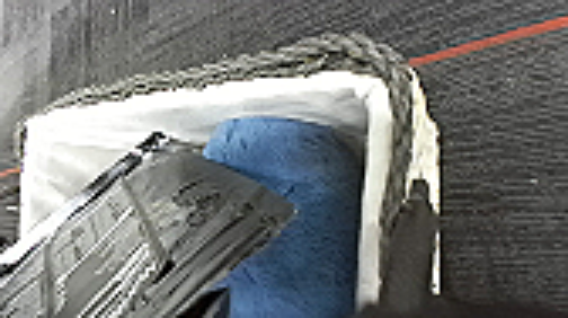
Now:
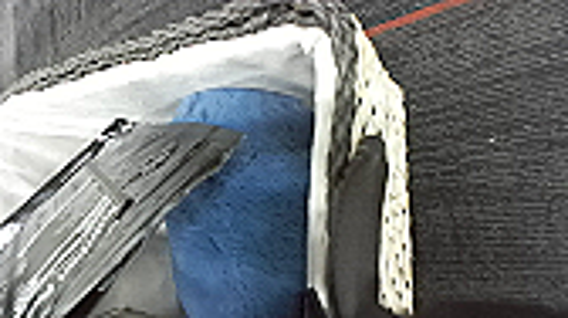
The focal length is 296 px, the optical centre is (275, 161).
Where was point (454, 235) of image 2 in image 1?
[490, 275]
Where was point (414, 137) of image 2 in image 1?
[449, 172]
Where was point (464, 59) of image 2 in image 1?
[508, 97]
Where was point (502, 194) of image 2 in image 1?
[543, 238]
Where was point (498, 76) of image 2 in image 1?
[542, 116]
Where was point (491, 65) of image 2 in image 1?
[535, 106]
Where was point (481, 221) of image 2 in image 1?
[520, 264]
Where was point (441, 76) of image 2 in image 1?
[480, 112]
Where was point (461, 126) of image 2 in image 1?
[500, 165]
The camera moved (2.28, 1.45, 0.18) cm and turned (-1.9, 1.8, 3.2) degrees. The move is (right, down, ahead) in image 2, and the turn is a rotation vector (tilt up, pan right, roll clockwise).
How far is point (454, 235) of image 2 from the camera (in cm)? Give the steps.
In image 1: (490, 275)
Lens distortion: small
Without the rotation = (490, 275) rotated by (1.9, -1.8, -3.2) degrees = (479, 250)
Parallax in x = 479 - 454 = 25 px
Pixels from centre = 479 - 275 = 204 px
Depth = (focal length * move right - pixels from centre * move ahead) / parallax = (296 * 2.28 - 204 * 0.18) / 25 = (674.88 - 36.72) / 25 = 638.16 / 25 = 25.5 cm
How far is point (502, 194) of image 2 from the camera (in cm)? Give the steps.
In image 1: (543, 238)
Lens distortion: small
Without the rotation = (543, 238) rotated by (1.9, -1.8, -3.2) degrees = (528, 211)
Parallax in x = 528 - 502 = 26 px
Pixels from centre = 528 - 275 = 253 px
Depth = (focal length * move right - pixels from centre * move ahead) / parallax = (296 * 2.28 - 253 * 0.18) / 26 = (674.88 - 45.54) / 26 = 629.34 / 26 = 24.2 cm
